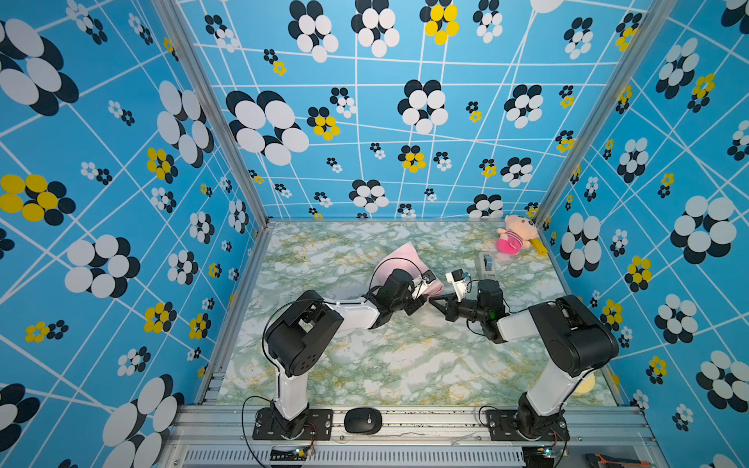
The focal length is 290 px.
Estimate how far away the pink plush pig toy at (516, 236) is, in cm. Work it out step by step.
Endpoints: (505, 225), (527, 247)
Physical size ≈ 11.6 cm
Apparent size = √((527 - 505)² + (247 - 225)²) = 31 px
Depth = focal length × physical size / apparent size = 290 × 11.6 / 31 = 108.5 cm
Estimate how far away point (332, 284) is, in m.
1.03
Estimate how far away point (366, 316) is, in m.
0.65
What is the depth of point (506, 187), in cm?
113.6
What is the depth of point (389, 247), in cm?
114.1
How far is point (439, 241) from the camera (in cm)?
116.2
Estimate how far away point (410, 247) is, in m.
0.99
